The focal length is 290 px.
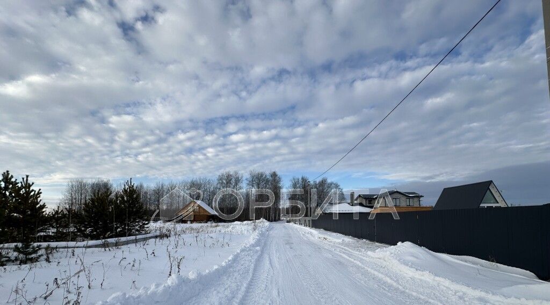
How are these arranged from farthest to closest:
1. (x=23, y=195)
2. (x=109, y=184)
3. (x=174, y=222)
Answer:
(x=109, y=184) > (x=174, y=222) > (x=23, y=195)

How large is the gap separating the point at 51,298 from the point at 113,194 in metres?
22.2

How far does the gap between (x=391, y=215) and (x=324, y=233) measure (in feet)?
40.3

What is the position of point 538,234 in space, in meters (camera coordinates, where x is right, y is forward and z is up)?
(7.33, 8.02, -2.27)

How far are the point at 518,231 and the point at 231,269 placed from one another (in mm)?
8653

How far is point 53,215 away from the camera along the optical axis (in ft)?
48.3

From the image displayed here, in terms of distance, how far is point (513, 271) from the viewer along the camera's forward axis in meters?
8.53

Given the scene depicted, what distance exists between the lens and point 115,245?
44.9ft

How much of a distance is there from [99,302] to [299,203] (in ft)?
246

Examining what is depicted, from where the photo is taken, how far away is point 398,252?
35.3 ft

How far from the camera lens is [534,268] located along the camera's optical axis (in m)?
8.12

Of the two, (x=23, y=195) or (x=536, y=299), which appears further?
(x=23, y=195)

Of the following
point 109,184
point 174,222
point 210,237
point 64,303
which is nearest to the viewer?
point 64,303

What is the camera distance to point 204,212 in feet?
198

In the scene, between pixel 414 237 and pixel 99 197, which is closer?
pixel 414 237

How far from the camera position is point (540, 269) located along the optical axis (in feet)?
26.0

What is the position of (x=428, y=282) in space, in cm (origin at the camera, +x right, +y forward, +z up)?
(384, 720, -325)

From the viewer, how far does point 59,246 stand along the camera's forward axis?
40.3 ft

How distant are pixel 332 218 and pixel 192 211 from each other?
122ft

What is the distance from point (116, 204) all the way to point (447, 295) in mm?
19946

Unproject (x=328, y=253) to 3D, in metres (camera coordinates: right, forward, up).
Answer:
(2.37, 12.83, -4.50)

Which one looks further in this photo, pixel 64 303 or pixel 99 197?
pixel 99 197

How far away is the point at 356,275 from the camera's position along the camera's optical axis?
26.9ft
